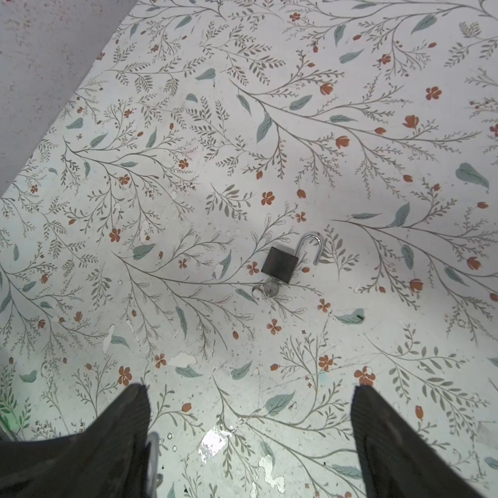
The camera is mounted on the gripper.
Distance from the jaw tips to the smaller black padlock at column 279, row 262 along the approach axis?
Around 19.0 cm.
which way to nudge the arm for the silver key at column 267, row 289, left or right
Right.
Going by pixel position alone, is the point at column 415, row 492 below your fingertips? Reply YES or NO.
YES.
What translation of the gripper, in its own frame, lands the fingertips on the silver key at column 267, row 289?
2.0 cm to the right / 8.7 cm down / 18.0 cm forward.
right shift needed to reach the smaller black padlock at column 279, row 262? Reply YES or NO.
YES.
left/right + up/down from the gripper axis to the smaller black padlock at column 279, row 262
3.3 cm to the right / 6.2 cm down.
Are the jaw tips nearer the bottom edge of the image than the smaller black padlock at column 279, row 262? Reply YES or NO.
YES.
